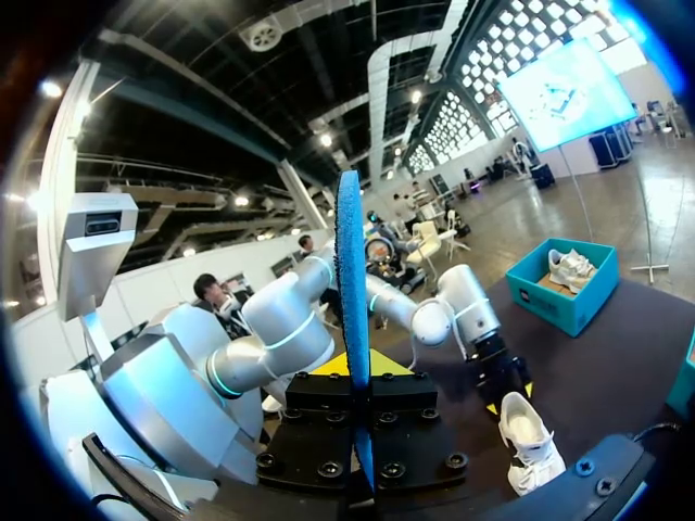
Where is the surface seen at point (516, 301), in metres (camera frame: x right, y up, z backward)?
(0.612, -0.137, -0.758)

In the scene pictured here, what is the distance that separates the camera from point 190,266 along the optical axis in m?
2.813

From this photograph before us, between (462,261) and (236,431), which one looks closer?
(236,431)

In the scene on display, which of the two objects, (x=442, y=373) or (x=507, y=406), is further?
(x=442, y=373)

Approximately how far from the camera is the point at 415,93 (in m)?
5.247

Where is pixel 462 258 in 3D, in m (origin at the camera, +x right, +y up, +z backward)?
(1.707, 0.139, -3.684)

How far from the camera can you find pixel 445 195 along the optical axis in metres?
6.690

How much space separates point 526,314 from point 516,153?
7493 millimetres

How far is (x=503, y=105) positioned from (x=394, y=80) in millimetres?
3515

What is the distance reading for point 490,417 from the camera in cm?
42.5

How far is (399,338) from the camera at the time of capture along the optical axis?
2.621m

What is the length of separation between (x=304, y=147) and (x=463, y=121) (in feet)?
17.364

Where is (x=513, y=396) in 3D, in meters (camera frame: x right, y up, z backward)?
(0.305, -0.264, -0.335)

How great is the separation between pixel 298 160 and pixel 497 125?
637.0cm

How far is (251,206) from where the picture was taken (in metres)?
5.894

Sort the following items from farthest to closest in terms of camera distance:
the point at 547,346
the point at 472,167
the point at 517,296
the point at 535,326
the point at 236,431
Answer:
1. the point at 472,167
2. the point at 517,296
3. the point at 535,326
4. the point at 547,346
5. the point at 236,431

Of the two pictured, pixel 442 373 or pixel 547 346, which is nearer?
pixel 547 346

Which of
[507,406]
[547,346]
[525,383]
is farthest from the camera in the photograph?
[547,346]

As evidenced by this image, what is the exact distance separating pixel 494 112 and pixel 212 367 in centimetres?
837.4

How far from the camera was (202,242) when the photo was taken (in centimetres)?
507.4

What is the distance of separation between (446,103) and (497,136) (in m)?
2.088

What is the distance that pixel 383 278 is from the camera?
115.34 inches

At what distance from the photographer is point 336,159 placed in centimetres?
684.1
